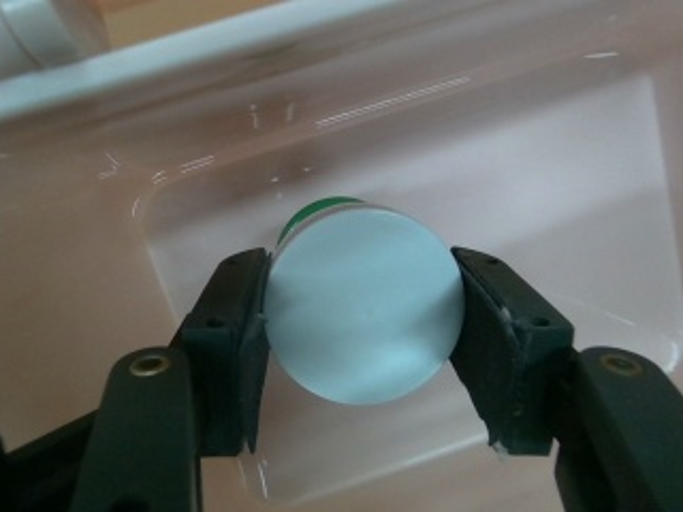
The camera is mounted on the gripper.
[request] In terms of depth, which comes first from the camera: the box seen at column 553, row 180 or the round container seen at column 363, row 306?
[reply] the round container
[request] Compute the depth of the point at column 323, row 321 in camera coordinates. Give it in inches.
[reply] 3.7 in
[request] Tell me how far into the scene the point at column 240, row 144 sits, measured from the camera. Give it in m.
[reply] 0.165 m
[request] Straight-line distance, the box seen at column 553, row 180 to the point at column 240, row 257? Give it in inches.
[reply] 5.5 in
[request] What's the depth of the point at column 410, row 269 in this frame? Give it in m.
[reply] 0.093 m
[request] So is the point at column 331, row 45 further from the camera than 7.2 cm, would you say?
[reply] yes
